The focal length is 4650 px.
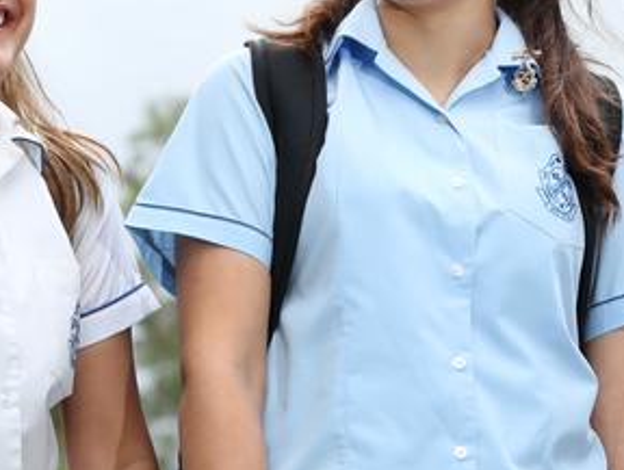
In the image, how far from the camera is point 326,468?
23.3 feet

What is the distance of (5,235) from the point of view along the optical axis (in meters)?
7.52

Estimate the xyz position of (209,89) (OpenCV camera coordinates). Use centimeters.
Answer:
(-17, -23, 746)

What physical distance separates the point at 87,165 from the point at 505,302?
41.3 inches

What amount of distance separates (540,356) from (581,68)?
2.38 ft

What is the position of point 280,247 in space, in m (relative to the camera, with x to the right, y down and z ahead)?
(-0.05, 0.02, 7.30)

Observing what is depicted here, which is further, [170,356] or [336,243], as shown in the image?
[170,356]

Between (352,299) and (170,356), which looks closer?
(352,299)

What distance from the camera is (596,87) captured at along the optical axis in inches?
310

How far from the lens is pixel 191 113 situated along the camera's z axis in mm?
7453

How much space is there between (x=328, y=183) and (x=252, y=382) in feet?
1.13

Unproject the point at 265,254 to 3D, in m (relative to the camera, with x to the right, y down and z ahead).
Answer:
(-0.07, 0.03, 7.29)

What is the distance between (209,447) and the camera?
703 cm

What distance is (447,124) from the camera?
7.53 meters

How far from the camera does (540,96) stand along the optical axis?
780 cm

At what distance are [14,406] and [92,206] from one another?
31.3 inches

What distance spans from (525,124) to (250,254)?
0.67m

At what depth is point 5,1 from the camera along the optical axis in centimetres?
762

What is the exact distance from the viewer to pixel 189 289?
7.26 metres

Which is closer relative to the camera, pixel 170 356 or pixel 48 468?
pixel 48 468

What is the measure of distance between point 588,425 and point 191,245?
702 mm
